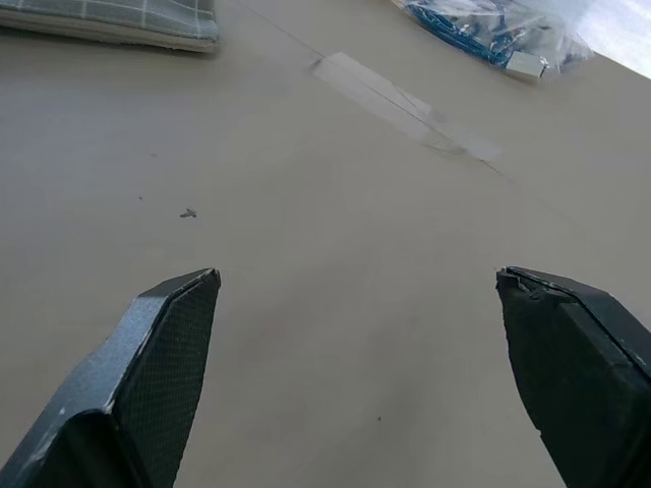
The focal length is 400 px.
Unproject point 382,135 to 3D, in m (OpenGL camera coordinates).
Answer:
(0.047, 0.080, -0.294)

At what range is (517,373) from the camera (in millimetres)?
88

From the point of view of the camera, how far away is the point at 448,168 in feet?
0.944

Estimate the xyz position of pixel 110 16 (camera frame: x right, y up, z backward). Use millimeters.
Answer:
(-130, 141, -246)

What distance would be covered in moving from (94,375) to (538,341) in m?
0.081

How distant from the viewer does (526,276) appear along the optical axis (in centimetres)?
9.0

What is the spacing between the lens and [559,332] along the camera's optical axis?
0.240ft

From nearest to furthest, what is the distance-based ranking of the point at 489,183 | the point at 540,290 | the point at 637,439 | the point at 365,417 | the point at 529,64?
the point at 637,439 < the point at 540,290 < the point at 365,417 < the point at 489,183 < the point at 529,64

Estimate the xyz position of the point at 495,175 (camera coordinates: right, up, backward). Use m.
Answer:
(0.132, 0.051, -0.297)

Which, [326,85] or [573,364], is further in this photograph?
[326,85]

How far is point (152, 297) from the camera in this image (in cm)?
7.8

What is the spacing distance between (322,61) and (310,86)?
4.7 centimetres

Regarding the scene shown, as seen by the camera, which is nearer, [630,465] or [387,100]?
[630,465]

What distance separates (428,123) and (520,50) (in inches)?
8.61

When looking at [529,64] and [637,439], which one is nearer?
[637,439]

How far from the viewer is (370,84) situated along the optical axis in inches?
13.22

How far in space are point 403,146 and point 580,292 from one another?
230 millimetres

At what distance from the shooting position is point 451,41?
438mm

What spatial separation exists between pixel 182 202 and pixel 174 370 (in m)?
0.139

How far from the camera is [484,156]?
1.020 feet

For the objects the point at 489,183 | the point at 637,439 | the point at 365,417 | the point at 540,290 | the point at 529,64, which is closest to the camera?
the point at 637,439

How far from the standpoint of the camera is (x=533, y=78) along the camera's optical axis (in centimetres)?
42.7
